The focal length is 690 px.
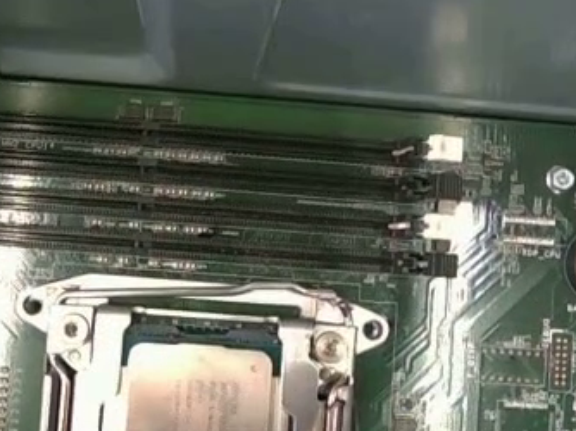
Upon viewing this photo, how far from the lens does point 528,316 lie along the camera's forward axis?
7.92 inches

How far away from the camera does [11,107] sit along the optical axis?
18.4cm

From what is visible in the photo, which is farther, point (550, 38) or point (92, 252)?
point (92, 252)

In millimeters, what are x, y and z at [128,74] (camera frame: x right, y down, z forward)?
(-44, -39, 187)

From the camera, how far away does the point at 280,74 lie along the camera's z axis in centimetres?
18.0

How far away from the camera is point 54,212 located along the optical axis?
0.601ft

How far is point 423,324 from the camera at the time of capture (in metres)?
0.197

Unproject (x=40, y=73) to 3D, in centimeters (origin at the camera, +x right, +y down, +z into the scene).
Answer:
(-6.9, -4.0, 18.6)

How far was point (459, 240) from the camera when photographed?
199 millimetres

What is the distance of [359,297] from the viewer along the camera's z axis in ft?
0.639

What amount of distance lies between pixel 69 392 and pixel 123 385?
1.5cm

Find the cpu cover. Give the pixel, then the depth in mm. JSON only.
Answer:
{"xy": [190, 300], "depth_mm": 186}

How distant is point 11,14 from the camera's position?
5.98 inches

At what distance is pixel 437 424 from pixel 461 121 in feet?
0.282

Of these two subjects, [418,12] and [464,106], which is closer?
[418,12]

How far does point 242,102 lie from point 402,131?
4.6cm

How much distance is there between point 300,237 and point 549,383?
0.269ft
